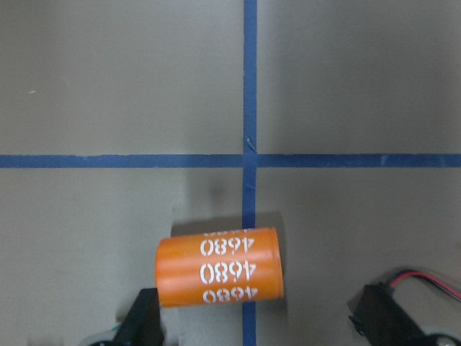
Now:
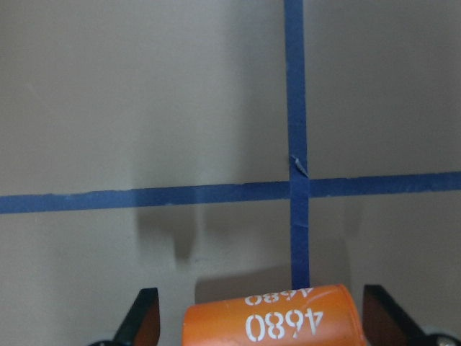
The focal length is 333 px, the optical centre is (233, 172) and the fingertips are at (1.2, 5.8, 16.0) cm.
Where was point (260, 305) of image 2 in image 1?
[213, 236]
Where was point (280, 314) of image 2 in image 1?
[225, 240]
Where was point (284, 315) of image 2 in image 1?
[227, 241]
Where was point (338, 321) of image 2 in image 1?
[265, 248]
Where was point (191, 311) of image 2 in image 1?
[164, 241]
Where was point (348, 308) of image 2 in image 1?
[273, 241]
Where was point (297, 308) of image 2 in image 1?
[237, 238]
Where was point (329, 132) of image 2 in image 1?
[272, 121]
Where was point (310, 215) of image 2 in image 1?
[257, 180]
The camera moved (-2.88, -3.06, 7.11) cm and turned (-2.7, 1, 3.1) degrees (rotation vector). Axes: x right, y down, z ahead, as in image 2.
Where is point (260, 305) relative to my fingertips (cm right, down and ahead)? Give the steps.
Match in image 1: (213, 236)
Lens distortion: small
With the camera's turn undone = (213, 236) rotated by (2.7, -1, -3.1) degrees = (210, 221)
Parallax in y = 221 - 305 = -84 px
Pixels from centre = 221 - 172 = 49 px
Depth = (focal length * move down - pixels from centre * move ahead) / parallax = (333 * (-3.06) - 49 * 7.11) / (-84) = (-1018.98 - 348.39) / (-84) = -1367.37 / (-84) = 16.3 cm
Right of the camera = (x - centre x) * depth / focal length = (260 - 233) * 16.3 / 333 = 1.3 cm
Down from the camera = (y - centre y) * depth / focal length = (305 - 172) * 16.3 / 333 = 6.5 cm
Offset = (right, down, depth) - fingertips = (1.3, 6.5, 16.3) - (1.2, 5.8, 16.0) = (0.1, 0.7, 0.3) cm
Between the fingers? yes
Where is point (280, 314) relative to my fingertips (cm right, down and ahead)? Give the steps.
Match in image 1: (225, 240)
Lens distortion: small
With the camera's turn undone = (225, 240) rotated by (2.7, -1, -3.1) degrees = (223, 224)
Parallax in y = 224 - 314 = -90 px
Pixels from centre = 224 - 172 = 52 px
Depth = (focal length * move down - pixels from centre * move ahead) / parallax = (333 * (-3.06) - 52 * 7.11) / (-90) = (-1018.98 - 369.72) / (-90) = -1388.7 / (-90) = 15.4 cm
Right of the camera = (x - centre x) * depth / focal length = (280 - 233) * 15.4 / 333 = 2.2 cm
Down from the camera = (y - centre y) * depth / focal length = (314 - 172) * 15.4 / 333 = 6.6 cm
Offset = (right, down, depth) - fingertips = (2.2, 6.6, 15.4) - (1.2, 5.8, 16.0) = (1.0, 0.8, -0.6) cm
Between the fingers? yes
